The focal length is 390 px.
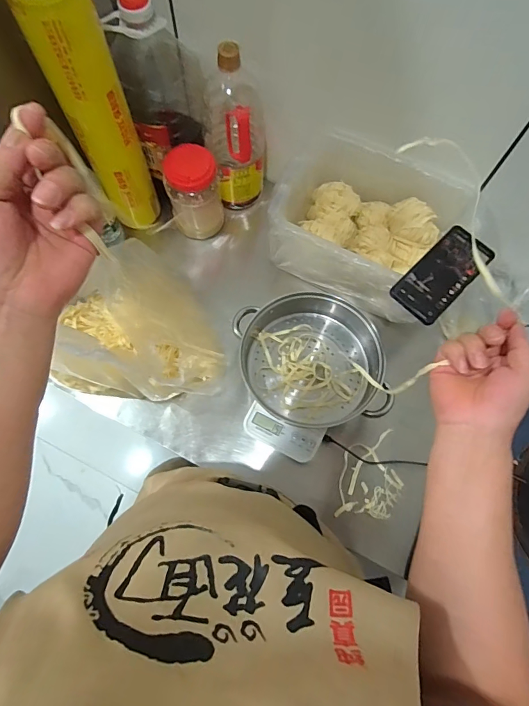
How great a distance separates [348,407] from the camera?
2.205 ft

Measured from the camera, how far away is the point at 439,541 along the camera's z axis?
1.203 feet

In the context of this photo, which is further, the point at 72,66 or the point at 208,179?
the point at 208,179

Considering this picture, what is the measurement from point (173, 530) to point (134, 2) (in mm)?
701

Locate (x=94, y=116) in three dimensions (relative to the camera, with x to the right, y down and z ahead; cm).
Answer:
(-24.6, -34.2, 57.2)

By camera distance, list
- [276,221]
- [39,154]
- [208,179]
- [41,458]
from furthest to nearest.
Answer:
[41,458] > [208,179] > [276,221] > [39,154]

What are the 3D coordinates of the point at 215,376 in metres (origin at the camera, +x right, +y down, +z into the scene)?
(-0.089, 0.042, 0.715)

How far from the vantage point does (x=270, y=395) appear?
0.679m

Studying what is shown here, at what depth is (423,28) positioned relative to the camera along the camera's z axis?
2.106ft

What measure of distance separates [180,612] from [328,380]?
46.5 cm

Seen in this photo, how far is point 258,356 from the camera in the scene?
0.707 metres

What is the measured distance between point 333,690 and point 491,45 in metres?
0.854

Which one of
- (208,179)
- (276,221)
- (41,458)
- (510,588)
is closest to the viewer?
(510,588)

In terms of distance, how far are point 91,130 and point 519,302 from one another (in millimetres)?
744

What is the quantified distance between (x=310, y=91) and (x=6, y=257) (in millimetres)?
682

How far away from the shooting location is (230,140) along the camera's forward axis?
0.704 meters

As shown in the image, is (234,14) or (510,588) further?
(234,14)

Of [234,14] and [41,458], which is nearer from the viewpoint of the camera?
[234,14]

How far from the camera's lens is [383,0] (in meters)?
0.631

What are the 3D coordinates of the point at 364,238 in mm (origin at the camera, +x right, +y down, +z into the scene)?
(179, -205, 708)

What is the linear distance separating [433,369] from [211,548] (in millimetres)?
286

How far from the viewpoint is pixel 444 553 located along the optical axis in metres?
0.361

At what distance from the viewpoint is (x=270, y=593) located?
0.292 metres
